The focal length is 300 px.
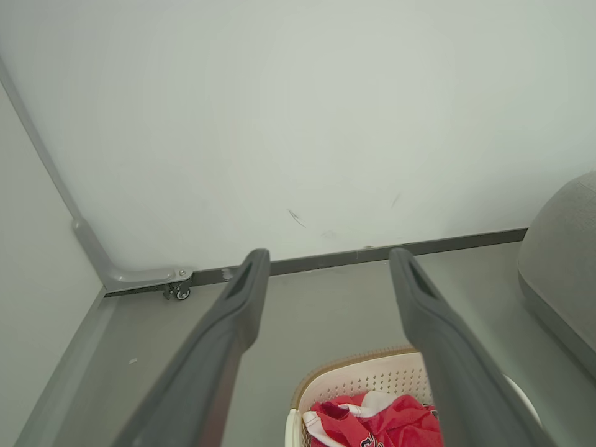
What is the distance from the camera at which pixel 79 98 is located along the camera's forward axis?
63.6 cm

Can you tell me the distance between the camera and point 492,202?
794 millimetres

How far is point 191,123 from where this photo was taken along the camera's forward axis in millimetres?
667

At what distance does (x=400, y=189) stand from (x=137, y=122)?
614 millimetres

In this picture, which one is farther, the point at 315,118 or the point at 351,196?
the point at 351,196

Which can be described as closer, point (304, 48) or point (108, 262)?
point (304, 48)

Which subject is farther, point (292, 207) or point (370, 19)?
point (292, 207)

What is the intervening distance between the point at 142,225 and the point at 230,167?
0.26m

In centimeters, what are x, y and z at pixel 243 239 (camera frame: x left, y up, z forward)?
(14.1, -4.3, 80.9)

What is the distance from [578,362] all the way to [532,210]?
1.506 feet

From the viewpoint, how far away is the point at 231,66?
62.0 centimetres

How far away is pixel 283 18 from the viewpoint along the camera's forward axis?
58.1 centimetres

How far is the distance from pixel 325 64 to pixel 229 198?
1.213 ft

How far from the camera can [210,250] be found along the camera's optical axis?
0.82m

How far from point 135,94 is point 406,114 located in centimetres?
57.0

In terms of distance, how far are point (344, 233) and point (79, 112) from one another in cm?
63.8

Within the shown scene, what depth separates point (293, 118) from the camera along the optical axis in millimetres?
669

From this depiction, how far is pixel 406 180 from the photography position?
0.75 metres

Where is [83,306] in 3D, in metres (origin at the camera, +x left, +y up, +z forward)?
(0.464, -0.181, 0.689)

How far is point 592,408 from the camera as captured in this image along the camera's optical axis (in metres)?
0.44

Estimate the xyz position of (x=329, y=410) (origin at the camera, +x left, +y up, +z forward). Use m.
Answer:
(-0.044, -0.262, 0.405)
